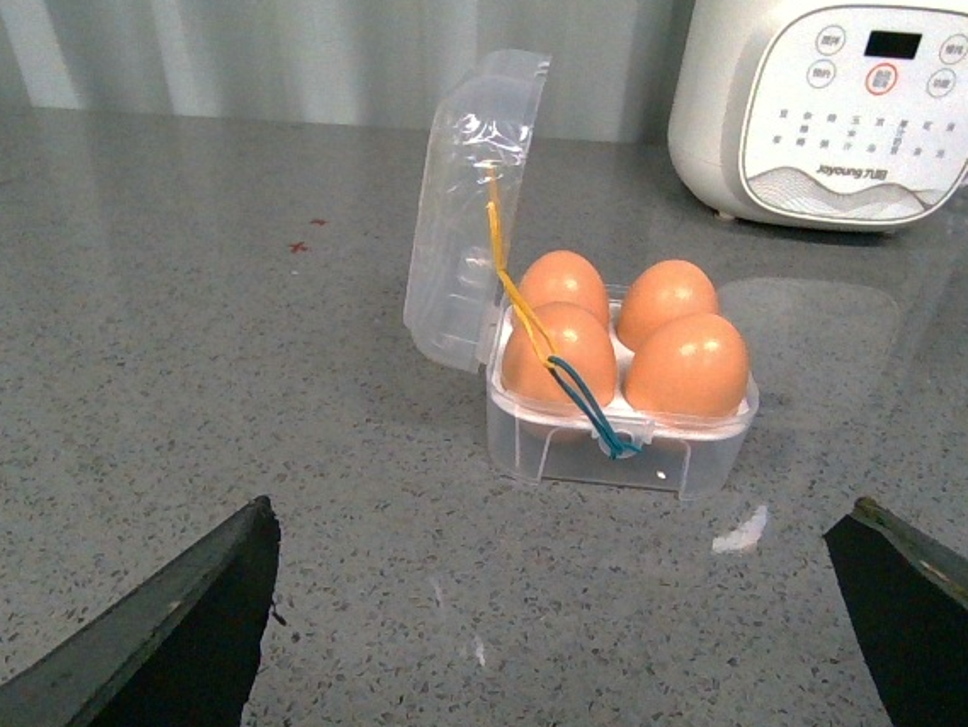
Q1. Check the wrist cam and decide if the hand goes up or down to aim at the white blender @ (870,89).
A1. Direction: up.

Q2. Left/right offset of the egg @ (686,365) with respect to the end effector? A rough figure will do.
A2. 56 mm right to line up with the egg @ (686,365).

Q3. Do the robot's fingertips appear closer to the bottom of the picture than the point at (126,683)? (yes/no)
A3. No.

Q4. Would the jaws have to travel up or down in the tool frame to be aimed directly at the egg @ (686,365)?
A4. In the tool frame, the vertical direction toward the egg @ (686,365) is down.

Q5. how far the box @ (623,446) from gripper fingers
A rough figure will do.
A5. approx 133 mm

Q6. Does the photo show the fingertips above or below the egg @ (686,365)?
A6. The fingertips appear below the egg @ (686,365) in the photo.

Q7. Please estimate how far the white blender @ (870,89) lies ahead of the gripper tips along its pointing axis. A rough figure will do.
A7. 373 mm forward.

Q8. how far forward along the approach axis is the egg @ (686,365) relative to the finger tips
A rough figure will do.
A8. Something like 123 mm.

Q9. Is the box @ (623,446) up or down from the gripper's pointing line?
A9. To aim directly at the box @ (623,446), the end effector must shift, in its own frame, down.

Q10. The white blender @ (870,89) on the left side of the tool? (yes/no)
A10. No.

